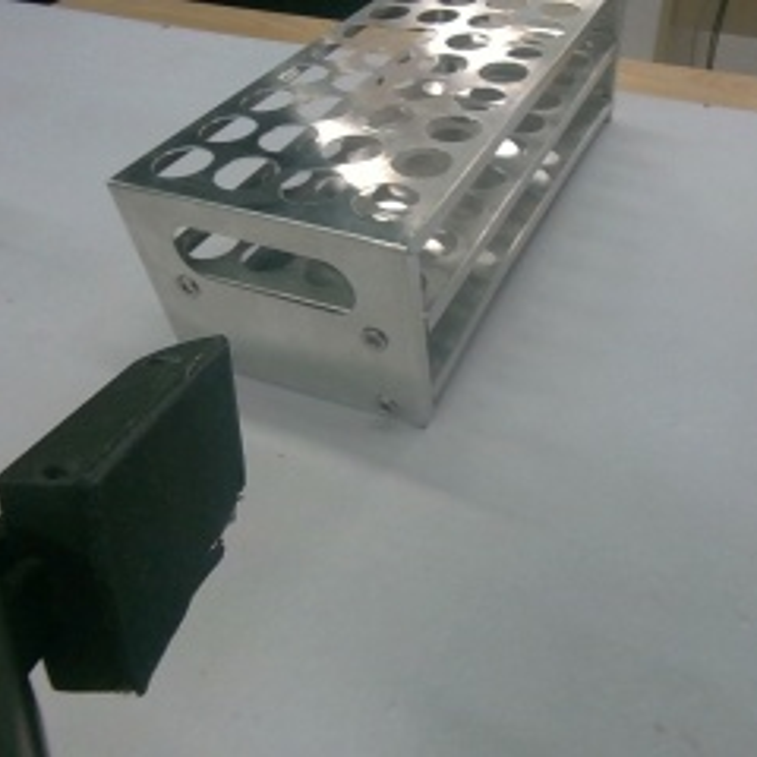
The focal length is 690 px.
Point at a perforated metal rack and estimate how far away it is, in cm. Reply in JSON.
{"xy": [335, 209], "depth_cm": 19.1}
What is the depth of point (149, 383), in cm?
8.1
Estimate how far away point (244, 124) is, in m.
0.23
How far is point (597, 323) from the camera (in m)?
0.26
